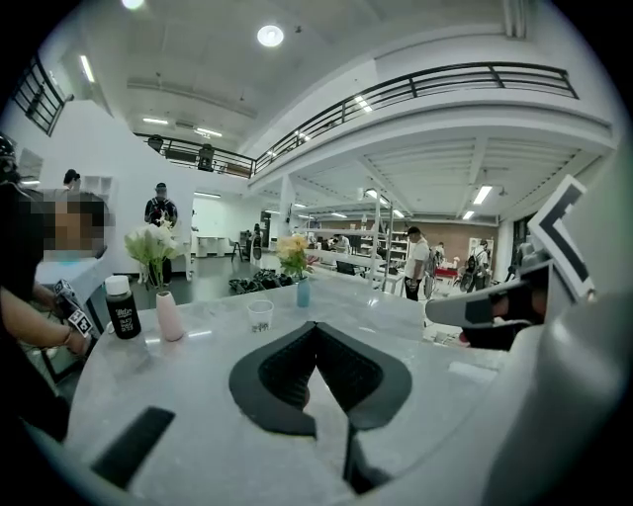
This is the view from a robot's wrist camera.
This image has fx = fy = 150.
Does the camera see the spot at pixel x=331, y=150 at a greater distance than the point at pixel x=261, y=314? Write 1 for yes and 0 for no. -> 1
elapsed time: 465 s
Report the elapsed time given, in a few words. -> 465 seconds
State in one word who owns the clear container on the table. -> Unknown
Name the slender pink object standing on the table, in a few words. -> A vase
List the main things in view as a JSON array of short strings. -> ["table", "black bottle with white cap", "pink vase", "white flowers", "blue vase", "yellow flowers", "clear cup", "black gripper jaws", "people", "balcony railing", "ceiling lights"]
